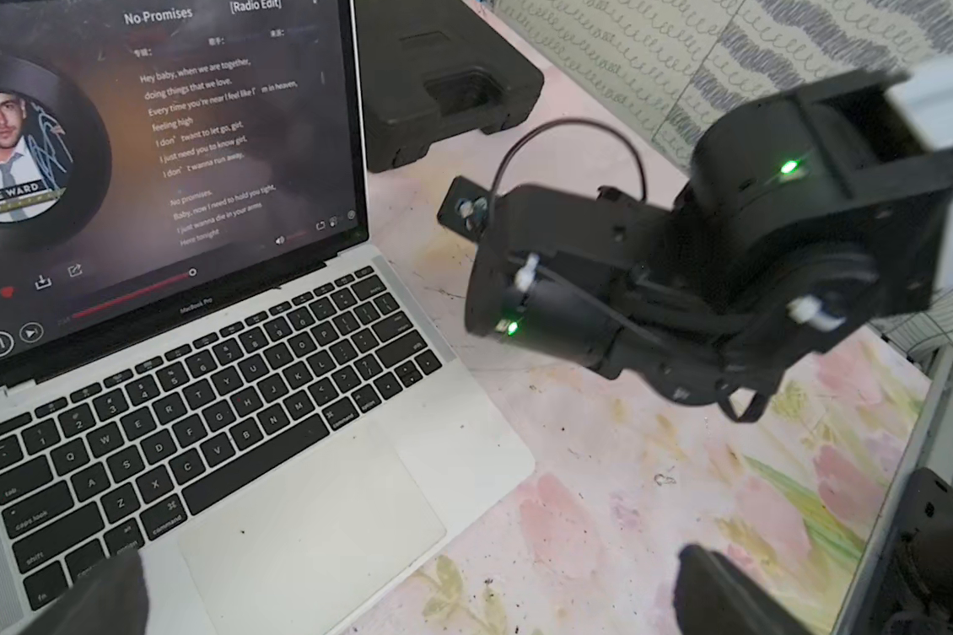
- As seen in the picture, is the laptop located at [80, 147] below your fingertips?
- no
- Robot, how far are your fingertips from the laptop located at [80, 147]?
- about 31.7 cm
